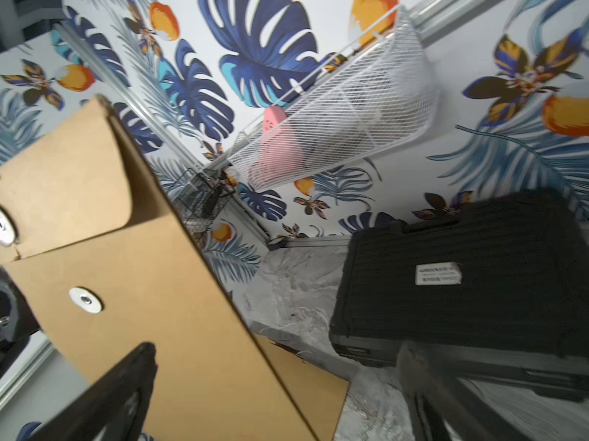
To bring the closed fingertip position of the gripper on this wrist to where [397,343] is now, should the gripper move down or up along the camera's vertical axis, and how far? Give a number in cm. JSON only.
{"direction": "down", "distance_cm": 13.4}

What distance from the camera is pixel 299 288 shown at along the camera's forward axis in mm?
758

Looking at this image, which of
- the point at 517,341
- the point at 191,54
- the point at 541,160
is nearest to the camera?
the point at 517,341

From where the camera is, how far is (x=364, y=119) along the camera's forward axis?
0.35 m

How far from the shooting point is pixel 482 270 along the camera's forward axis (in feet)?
1.32

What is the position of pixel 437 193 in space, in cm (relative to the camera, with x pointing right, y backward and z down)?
(30.2, -54.5, -5.5)

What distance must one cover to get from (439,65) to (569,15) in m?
0.12

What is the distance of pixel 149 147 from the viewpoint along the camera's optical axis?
0.80m

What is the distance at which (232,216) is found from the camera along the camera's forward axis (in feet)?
3.27

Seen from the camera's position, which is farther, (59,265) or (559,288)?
(559,288)

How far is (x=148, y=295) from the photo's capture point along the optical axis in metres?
0.14

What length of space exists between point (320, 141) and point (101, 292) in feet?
1.12

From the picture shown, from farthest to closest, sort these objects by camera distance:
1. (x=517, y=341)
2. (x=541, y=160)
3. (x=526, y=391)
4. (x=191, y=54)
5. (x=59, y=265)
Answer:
(x=191, y=54)
(x=541, y=160)
(x=526, y=391)
(x=517, y=341)
(x=59, y=265)

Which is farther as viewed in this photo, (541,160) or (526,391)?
(541,160)

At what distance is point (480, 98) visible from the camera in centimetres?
38.6

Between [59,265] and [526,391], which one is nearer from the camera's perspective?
[59,265]

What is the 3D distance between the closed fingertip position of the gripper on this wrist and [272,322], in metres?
0.68

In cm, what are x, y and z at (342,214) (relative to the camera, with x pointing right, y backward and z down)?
(14.0, -74.9, -1.8)

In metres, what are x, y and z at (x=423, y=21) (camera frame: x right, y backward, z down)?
(0.166, -0.325, -0.240)

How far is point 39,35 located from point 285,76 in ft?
2.47

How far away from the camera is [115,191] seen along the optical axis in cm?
10.3

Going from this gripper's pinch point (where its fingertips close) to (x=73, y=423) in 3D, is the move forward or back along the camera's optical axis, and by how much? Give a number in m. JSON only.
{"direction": "back", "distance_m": 0.038}

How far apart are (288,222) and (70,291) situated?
30.63 inches

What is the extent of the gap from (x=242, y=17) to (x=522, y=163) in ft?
1.75

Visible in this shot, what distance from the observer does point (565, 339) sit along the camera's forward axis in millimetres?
299

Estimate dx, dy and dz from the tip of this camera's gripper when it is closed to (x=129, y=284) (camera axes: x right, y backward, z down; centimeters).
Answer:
(-9.1, -4.3, -1.4)
